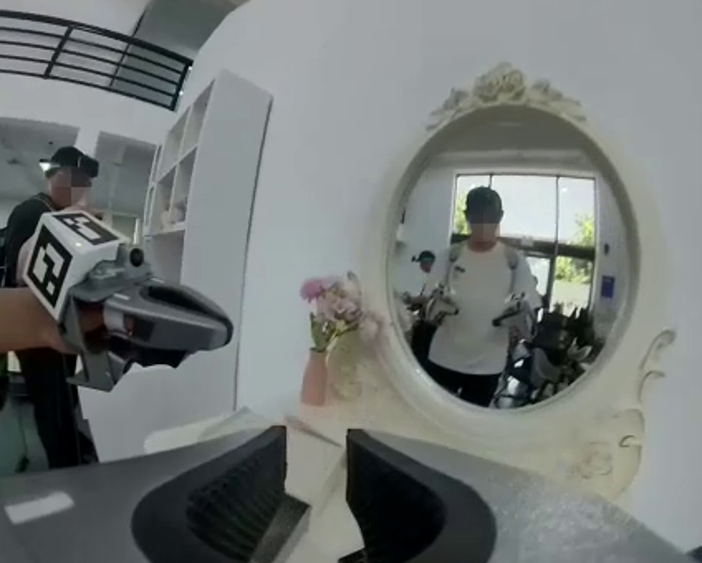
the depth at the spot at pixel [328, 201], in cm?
69.7 centimeters

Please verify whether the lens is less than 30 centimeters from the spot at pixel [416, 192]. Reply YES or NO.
NO

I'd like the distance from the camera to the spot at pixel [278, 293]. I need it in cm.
81.4 centimeters

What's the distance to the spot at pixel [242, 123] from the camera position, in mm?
857 millimeters

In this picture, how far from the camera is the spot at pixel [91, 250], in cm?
14.5 centimeters

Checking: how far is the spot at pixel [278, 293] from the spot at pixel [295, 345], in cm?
18.5 centimeters

